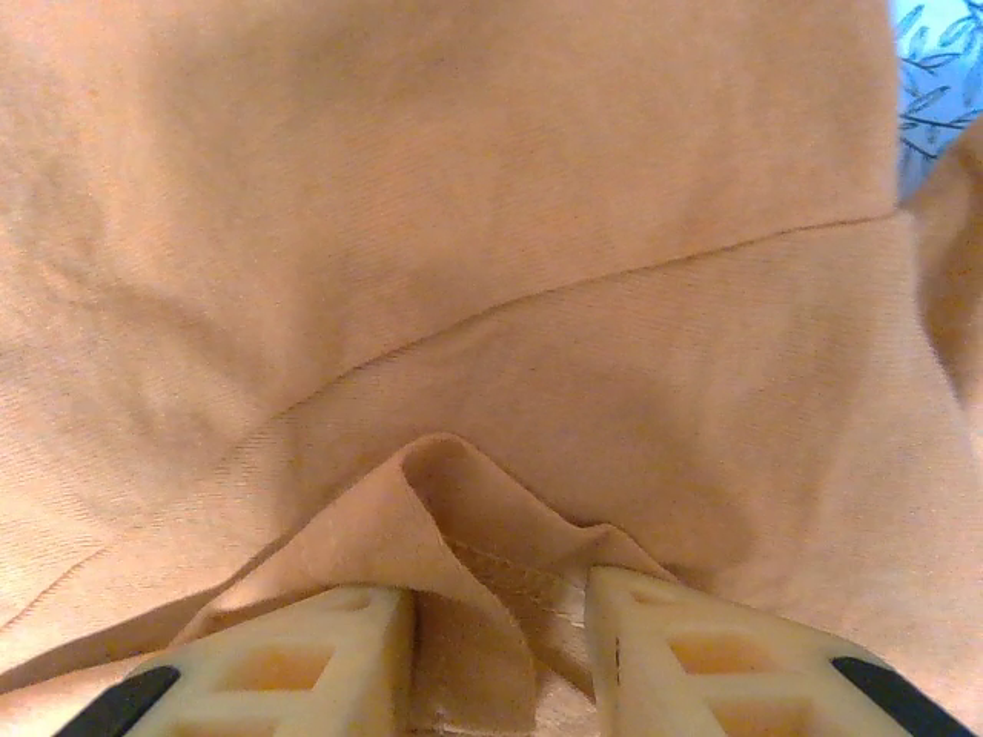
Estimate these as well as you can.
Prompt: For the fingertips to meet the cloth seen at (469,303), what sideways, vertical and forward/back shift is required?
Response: Left: 0.5 centimetres, up: 4.6 centimetres, forward: 0.6 centimetres

